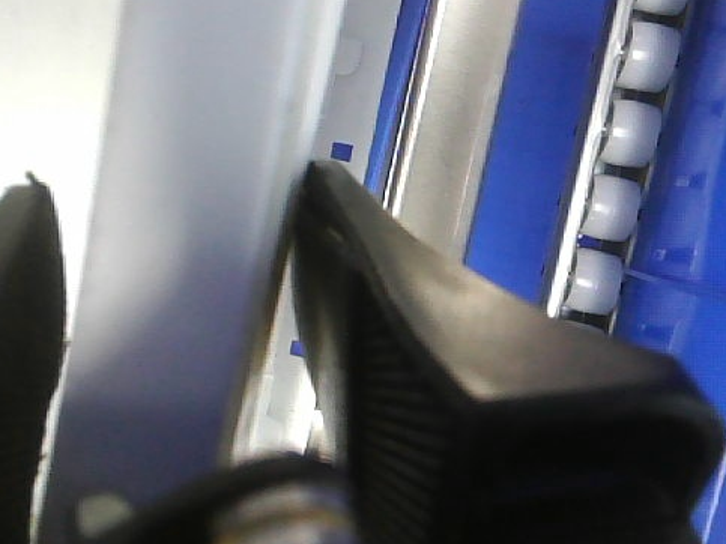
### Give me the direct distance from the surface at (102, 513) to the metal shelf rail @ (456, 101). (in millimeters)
220 millimeters

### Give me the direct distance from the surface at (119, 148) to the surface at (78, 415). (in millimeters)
32 millimeters

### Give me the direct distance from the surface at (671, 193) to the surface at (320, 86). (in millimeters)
237 millimeters

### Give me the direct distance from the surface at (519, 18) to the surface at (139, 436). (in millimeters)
228 millimeters

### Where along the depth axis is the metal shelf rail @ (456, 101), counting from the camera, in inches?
10.7 inches

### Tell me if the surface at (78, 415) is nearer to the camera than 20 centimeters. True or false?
true

